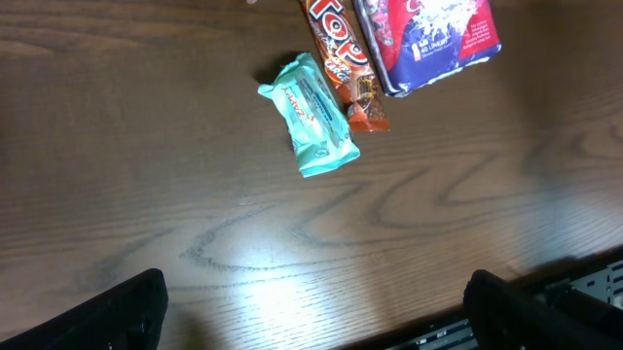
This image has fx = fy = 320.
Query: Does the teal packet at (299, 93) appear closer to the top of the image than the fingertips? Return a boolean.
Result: true
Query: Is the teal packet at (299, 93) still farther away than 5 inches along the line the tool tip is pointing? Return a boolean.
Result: true
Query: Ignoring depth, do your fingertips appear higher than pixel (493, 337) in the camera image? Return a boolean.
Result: true
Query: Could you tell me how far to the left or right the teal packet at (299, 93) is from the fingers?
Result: left by 0.6 inches
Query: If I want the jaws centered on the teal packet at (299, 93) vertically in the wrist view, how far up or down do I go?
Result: up by 0.4 inches
